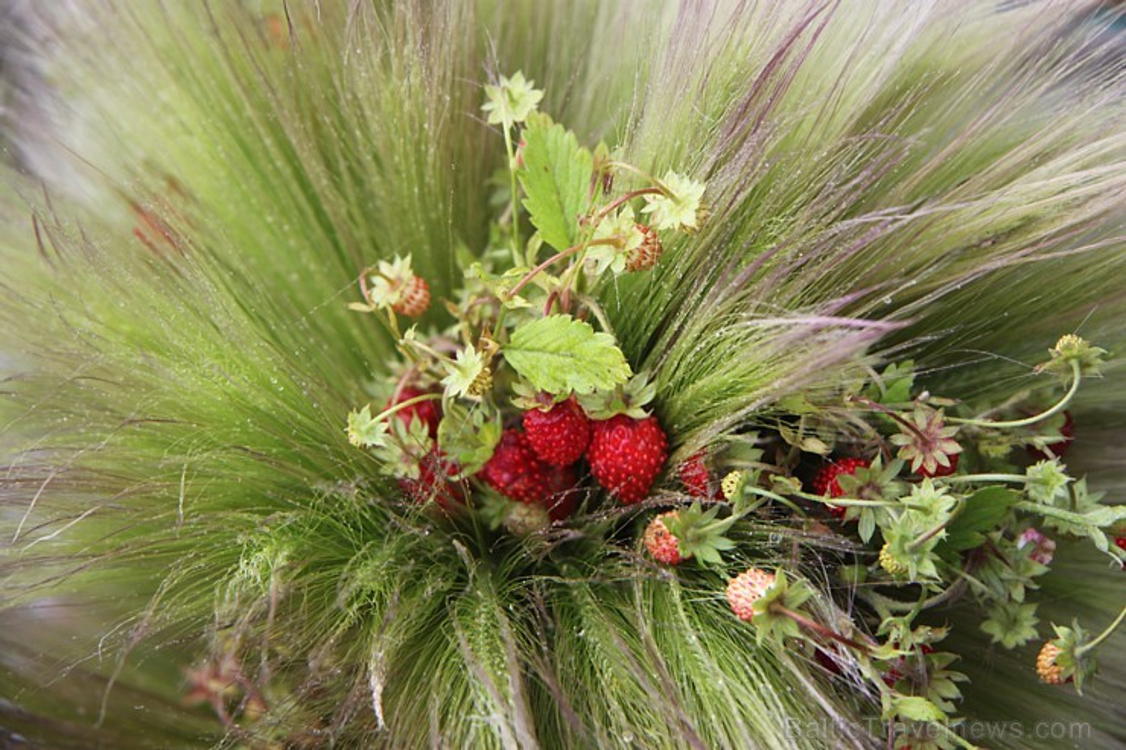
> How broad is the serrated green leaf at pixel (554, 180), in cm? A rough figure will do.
1 cm
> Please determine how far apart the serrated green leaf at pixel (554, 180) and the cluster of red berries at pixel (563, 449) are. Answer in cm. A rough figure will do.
4 cm
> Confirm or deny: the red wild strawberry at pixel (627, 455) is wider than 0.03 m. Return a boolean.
false
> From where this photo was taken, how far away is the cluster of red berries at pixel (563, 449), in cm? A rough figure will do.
21 cm
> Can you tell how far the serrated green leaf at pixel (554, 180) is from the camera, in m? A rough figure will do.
0.21 m
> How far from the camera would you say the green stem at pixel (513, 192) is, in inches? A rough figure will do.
8 in
